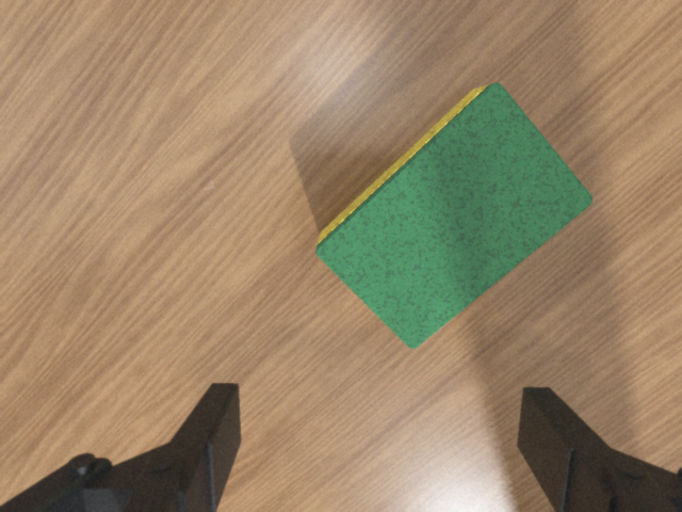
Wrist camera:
The sponge, left of the hand or right of it? Right
Which way should I jog the tool to line it up with the spot at column 322, row 91, left or right? Left
how far should the hand go to the side and up or down to be in front of the spot at column 67, row 37
[cm] Left 13.0 cm; up 11.6 cm
How far must I translate sideways so my jaws align with the spot at column 99, row 398? [cm] Left 14.2 cm
Tell me whether the sponge is above or below the gripper axis in the wrist view, and how far. [cm] Up 4.3 cm
Would the hand remain short of the sponge following a 10 cm forward move along its axis? (yes/no) No
Which vertical way does the arm shift, in its camera's picture, to aim straight at the spot at column 322, row 91? Up
